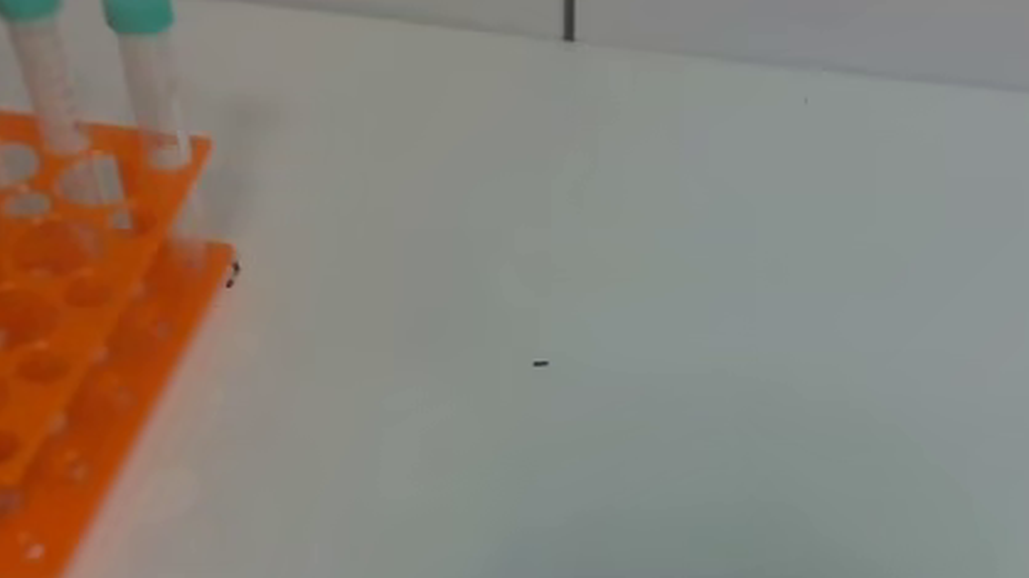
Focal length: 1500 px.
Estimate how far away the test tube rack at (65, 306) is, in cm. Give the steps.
Physical span ≈ 12.9 cm
Edge pixels: (78, 153), (78, 547)
Apparent span = 547 - 153 = 394 px
Distance from the camera = focal length * physical span / apparent span = 1500 * 12.9 / 394 = 49.1 cm
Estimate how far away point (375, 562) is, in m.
0.481
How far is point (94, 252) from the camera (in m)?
0.491
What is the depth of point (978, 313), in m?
0.593
